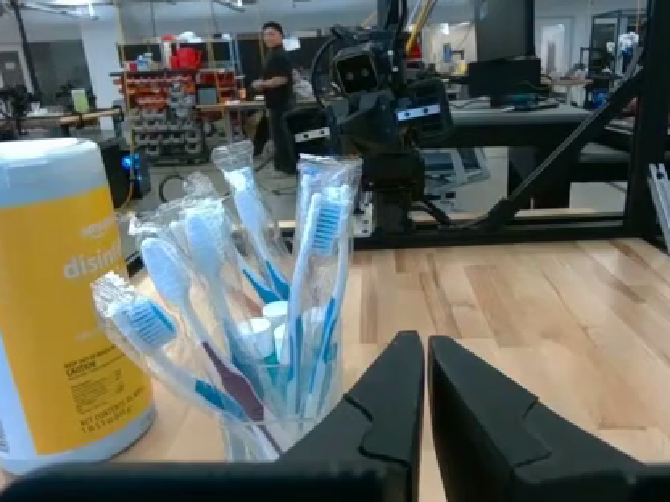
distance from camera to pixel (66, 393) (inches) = 12.2
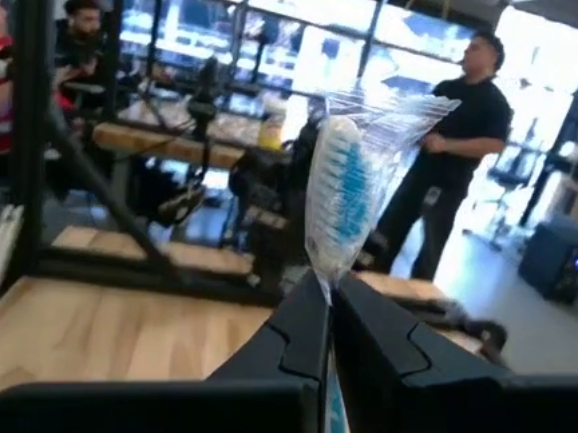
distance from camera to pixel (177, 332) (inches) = 23.2
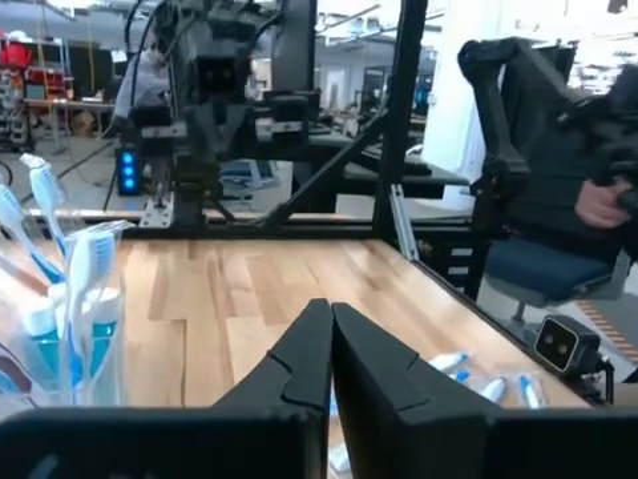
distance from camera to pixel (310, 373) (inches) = 2.7
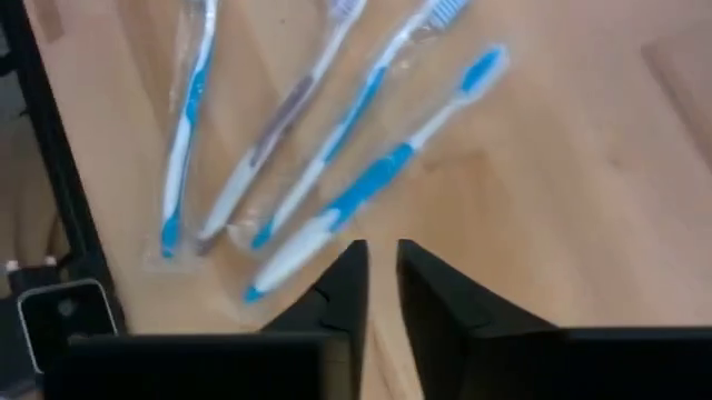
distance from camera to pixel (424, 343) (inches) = 3.2
